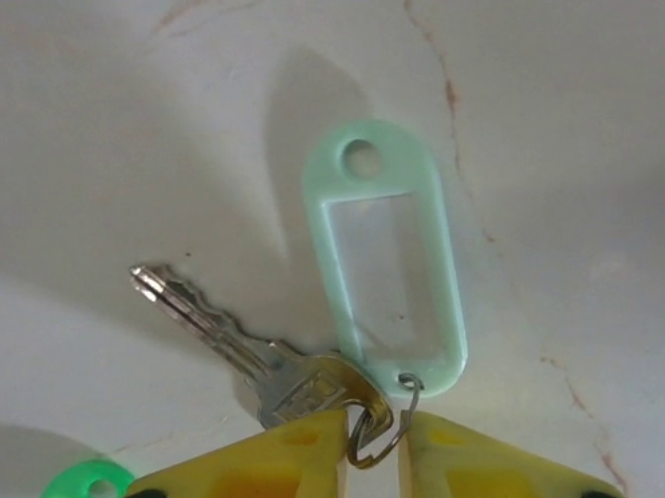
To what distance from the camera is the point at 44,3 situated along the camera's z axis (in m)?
0.083

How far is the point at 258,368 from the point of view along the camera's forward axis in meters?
0.099

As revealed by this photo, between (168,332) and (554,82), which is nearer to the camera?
(554,82)

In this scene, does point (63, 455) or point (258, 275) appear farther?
point (63, 455)

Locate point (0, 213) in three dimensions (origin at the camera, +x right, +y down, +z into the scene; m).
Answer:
(-0.059, -0.006, 0.098)

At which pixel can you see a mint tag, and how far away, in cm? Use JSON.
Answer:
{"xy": [382, 263], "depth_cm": 8.8}

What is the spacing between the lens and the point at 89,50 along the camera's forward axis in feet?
0.276

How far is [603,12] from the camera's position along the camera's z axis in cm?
6.9

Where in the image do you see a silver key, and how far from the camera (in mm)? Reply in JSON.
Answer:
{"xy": [229, 328], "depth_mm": 97}

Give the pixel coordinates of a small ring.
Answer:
[382,425]

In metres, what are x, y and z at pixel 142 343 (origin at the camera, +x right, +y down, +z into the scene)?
(-0.036, 0.018, 0.103)

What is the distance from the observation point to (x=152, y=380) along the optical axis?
0.346 feet

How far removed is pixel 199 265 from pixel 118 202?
1.7 cm

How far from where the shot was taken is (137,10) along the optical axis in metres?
0.081

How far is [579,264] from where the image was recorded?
0.081 meters

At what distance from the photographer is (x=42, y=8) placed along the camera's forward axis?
0.273ft

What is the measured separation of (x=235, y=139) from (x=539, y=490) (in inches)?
2.62

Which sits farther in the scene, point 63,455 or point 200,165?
point 63,455

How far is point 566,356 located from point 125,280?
0.079 metres
